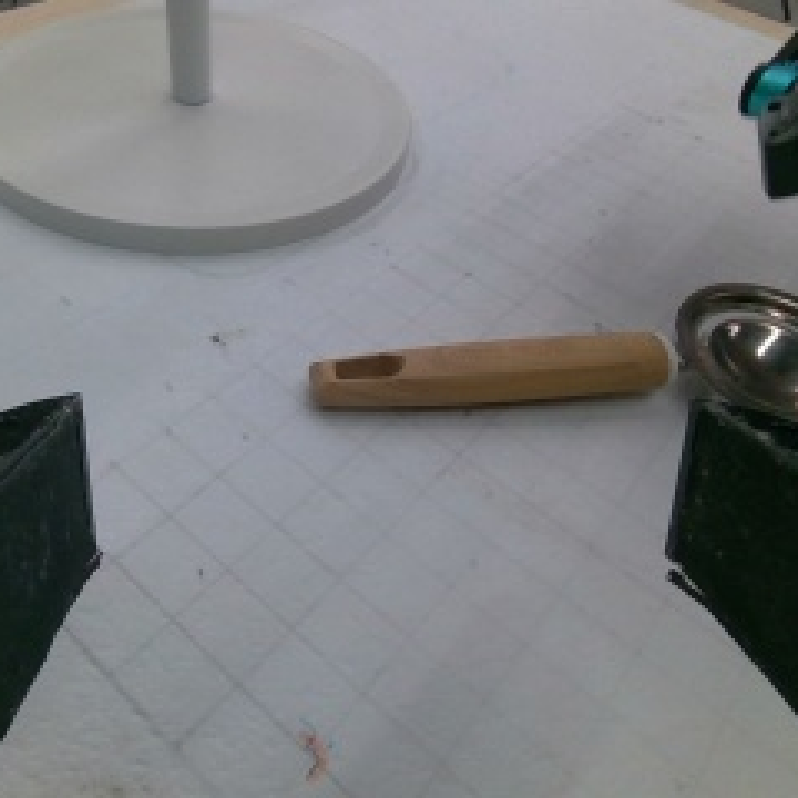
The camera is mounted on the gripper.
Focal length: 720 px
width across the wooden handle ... 1.8 cm
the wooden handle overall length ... 12.0 cm
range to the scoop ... 25.8 cm
